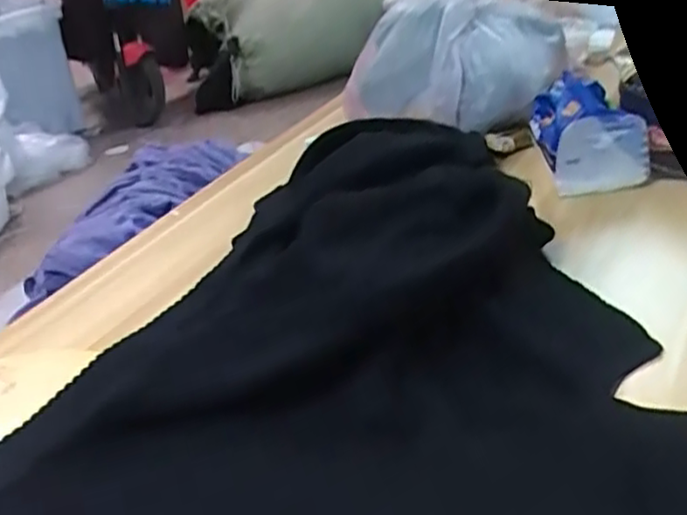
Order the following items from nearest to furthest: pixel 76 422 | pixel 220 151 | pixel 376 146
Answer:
1. pixel 76 422
2. pixel 376 146
3. pixel 220 151

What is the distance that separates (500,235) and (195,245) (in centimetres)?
31.4

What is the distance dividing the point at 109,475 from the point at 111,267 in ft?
0.945

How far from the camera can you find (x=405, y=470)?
41.4 centimetres

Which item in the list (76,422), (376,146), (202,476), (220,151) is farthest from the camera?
(220,151)

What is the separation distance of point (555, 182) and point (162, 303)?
1.282 feet

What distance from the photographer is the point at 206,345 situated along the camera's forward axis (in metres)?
0.501

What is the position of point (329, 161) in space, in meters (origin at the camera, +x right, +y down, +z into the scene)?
(-0.013, -0.087, 0.625)

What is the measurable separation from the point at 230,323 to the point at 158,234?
269 mm

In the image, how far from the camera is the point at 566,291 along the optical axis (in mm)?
536

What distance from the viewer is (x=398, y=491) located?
0.406 m

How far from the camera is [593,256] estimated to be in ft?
1.943

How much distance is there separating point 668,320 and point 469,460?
0.201 metres

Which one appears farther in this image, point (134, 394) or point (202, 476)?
point (134, 394)

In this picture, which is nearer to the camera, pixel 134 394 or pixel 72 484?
pixel 72 484

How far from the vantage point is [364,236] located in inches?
20.50

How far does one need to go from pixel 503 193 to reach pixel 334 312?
0.172 meters

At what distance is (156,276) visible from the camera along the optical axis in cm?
64.8

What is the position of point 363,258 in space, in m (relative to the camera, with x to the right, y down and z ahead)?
(0.014, 0.001, 0.509)

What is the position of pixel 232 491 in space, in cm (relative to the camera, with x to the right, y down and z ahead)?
(-6.6, 13.9, 41.1)

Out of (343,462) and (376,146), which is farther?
(376,146)

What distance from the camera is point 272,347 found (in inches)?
19.05

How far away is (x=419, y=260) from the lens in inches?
19.90
